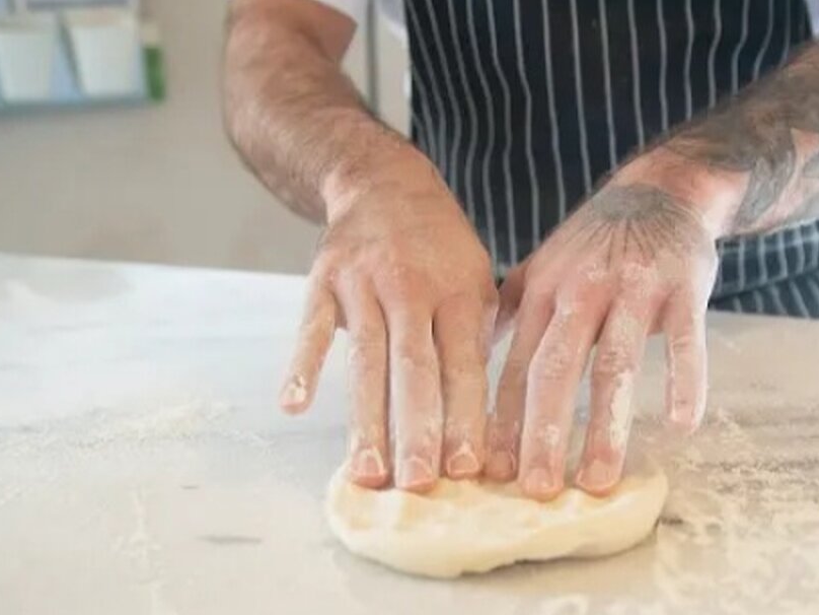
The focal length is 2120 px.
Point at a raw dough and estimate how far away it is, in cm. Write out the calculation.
Pixel: (488, 524)
Opposite edges: (329, 526), (657, 519)
Apparent size = sqrt((657 - 329)**2 + (526 - 519)**2) = 328 px
Actual size ~ 18.5 cm
Depth = focal length * actual size / apparent size = 2120 * 18.5 / 328 = 119.6 cm
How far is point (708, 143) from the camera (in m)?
1.397
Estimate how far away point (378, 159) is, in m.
1.419
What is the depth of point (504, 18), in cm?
167.6
